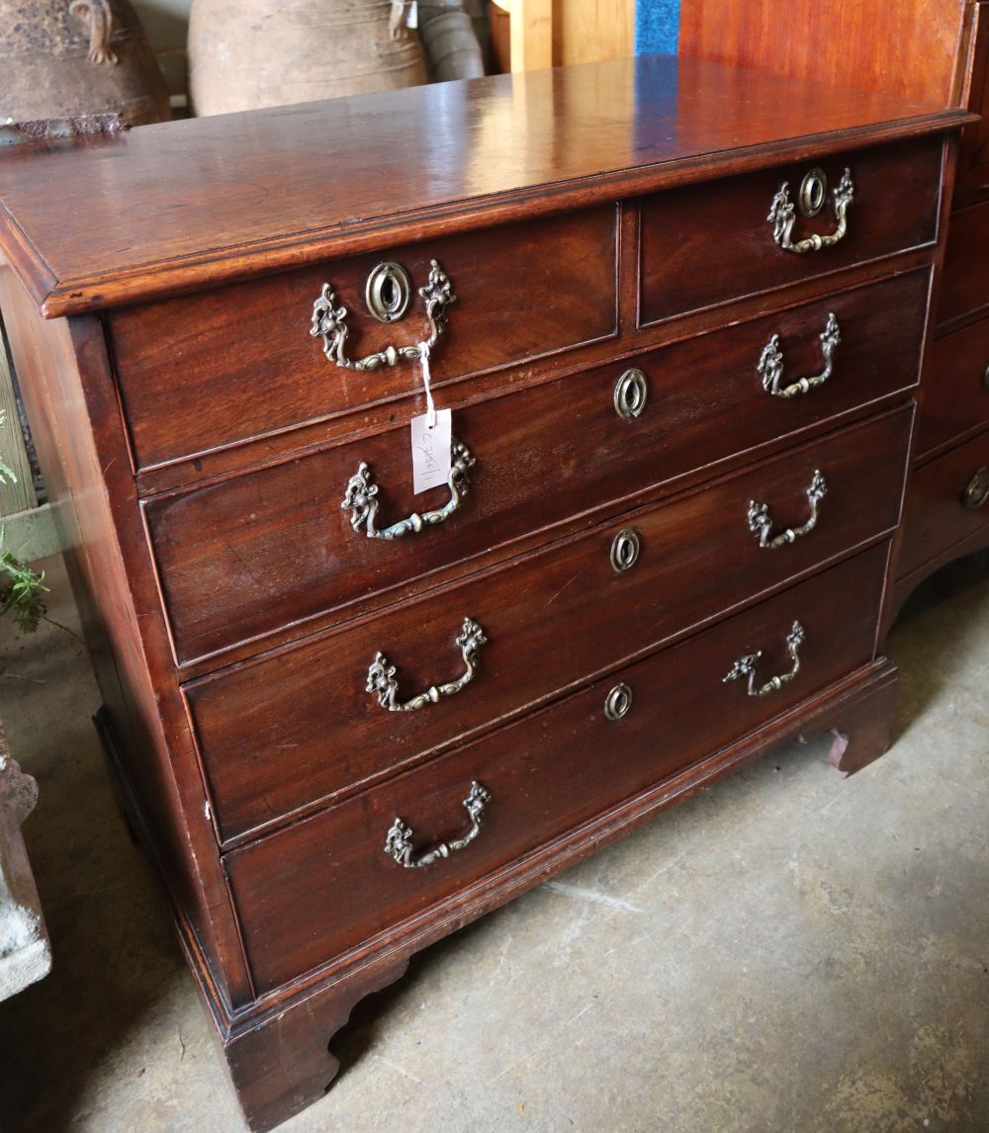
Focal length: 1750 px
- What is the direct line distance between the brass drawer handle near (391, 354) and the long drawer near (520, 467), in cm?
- 19.3 cm.
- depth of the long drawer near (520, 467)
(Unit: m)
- 1.569 m.
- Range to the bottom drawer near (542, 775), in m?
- 1.766 m.
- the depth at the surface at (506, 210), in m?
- 1.438 m.
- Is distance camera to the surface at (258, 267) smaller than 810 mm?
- No.
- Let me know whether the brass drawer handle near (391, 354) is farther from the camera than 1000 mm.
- Yes.
